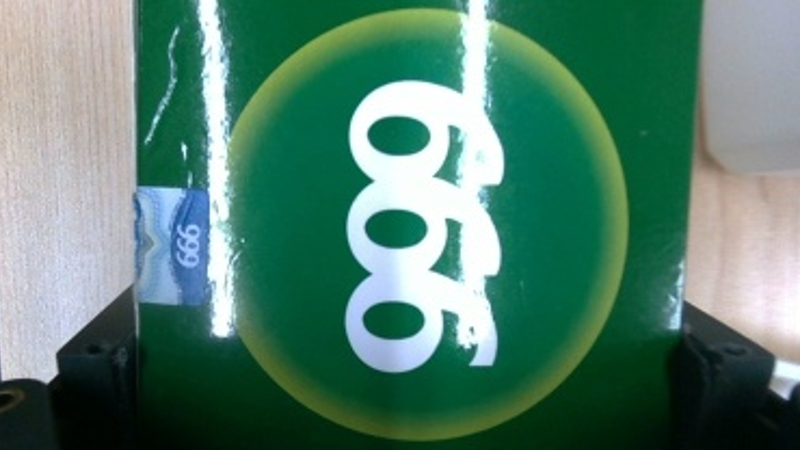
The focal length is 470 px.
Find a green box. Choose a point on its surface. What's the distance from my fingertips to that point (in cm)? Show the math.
Where the fingertips would meet: at (384, 286), depth ≈ 11.2 cm
Green box: at (416, 156), depth ≈ 5.5 cm
Forward = object depth - fingertip depth = 5.5 - 11.2 = -5.7 cm
Right of the fingertips ≈ -0.1 cm
Down from the fingertips ≈ -1.9 cm
Straight-line distance = √(forward² + right² + down²) = √((-5.7)² + (-0.1)² + (-1.9)²) = 6.0 cm
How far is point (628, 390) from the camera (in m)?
0.060
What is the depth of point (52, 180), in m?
0.143
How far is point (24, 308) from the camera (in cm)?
14.5
